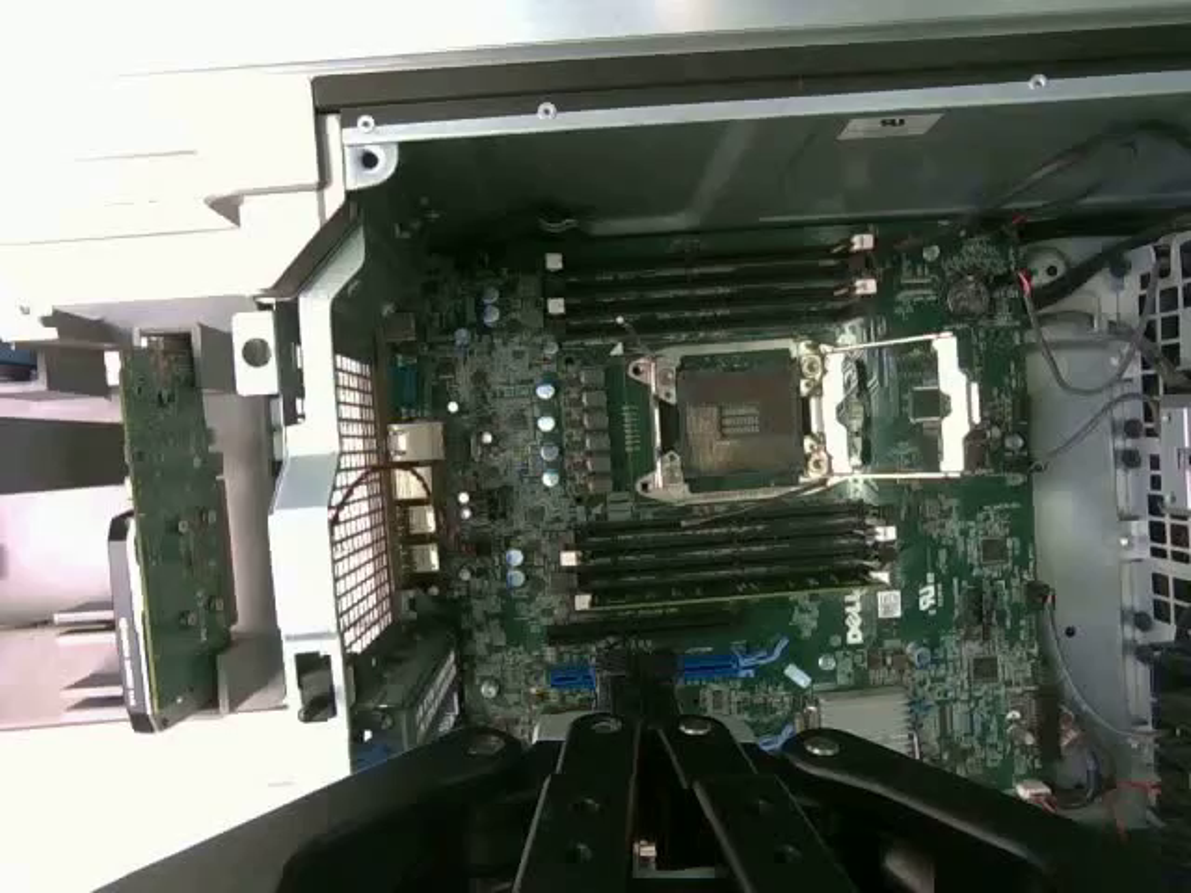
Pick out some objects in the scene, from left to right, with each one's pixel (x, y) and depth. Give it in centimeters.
1. black RAM slot: [644, 624]; 35.2 cm
2. black RAM slot: [691, 266]; 34.8 cm
3. black RAM slot: [737, 514]; 35.2 cm
4. black RAM slot: [782, 531]; 35.2 cm
5. black RAM slot: [784, 585]; 34.9 cm
6. green motherboard: [786, 471]; 35.1 cm
7. black RAM slot: [827, 549]; 35.1 cm
8. black cable: [1059, 289]; 36.7 cm
9. black cable: [1124, 134]; 25.5 cm
10. black cable: [1136, 339]; 34.6 cm

